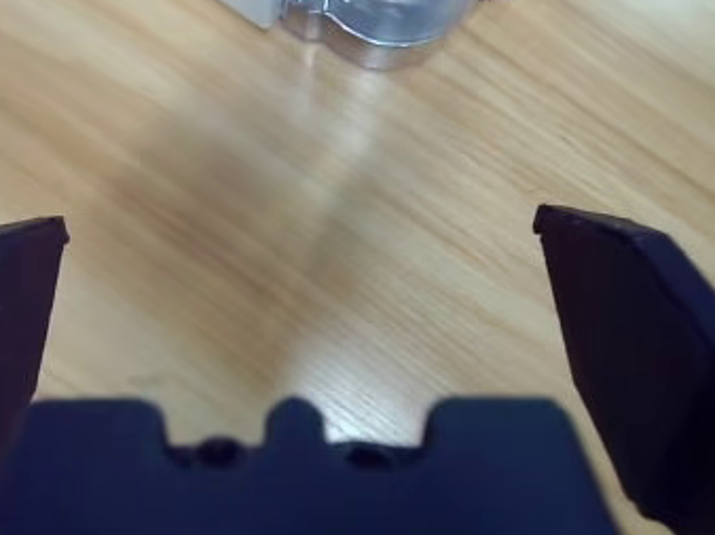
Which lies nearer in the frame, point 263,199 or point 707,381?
point 707,381

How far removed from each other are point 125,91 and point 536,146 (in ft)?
0.591

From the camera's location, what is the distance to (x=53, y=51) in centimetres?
25.7

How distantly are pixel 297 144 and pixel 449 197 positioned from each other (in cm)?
7.0

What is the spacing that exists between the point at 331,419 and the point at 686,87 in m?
0.215

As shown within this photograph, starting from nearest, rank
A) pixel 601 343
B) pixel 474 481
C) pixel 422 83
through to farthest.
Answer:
pixel 474 481 < pixel 601 343 < pixel 422 83

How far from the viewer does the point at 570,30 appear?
289 mm

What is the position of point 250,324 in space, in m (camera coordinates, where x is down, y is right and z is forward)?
(0.024, -0.045, 0.261)

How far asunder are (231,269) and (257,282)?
0.012 meters

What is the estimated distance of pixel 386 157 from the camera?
10.78 inches

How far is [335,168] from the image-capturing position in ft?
0.887

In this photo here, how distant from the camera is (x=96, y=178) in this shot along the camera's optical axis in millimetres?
256

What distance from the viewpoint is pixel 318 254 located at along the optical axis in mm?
267

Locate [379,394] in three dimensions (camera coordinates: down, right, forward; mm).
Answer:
(53, 9, 267)

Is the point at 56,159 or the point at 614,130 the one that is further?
the point at 614,130

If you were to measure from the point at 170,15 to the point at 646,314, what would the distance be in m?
0.241

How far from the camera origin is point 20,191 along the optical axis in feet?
0.824

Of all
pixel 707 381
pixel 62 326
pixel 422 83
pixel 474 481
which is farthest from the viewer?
pixel 422 83

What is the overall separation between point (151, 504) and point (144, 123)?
9.38 inches

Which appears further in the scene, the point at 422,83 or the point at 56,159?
the point at 422,83

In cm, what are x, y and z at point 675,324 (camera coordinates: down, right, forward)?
(0.7, 4.1, 8.7)

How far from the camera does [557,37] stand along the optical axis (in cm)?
28.8

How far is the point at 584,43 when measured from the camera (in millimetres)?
289
